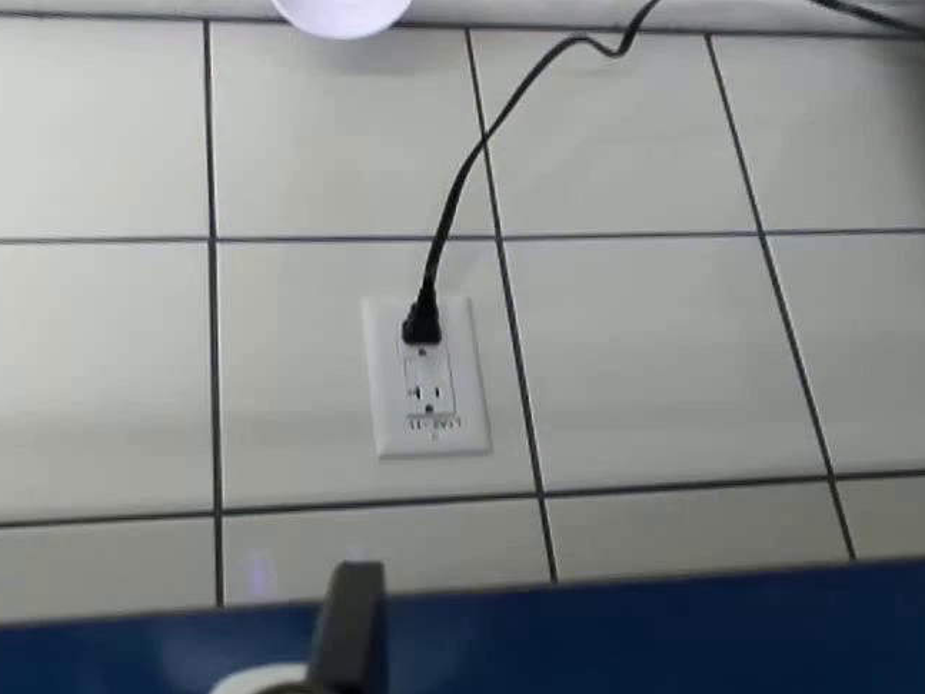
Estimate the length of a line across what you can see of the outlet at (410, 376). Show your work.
True size ≈ 7.2 cm
Edges: (371, 381), (479, 369)
Apparent size = √((479 − 371)² + (381 − 369)²) = 109 px
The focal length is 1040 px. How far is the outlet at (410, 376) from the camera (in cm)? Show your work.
Distance from the camera = focal length × true size ÷ apparent size = 1040 × 7.2 ÷ 109 = 68.7 cm
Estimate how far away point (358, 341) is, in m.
0.693
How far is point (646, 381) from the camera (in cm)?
71.3
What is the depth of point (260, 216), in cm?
72.4
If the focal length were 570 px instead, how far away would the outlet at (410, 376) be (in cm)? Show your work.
Distance from the camera = focal length × true size ÷ apparent size = 570 × 7.2 ÷ 109 = 37.7 cm
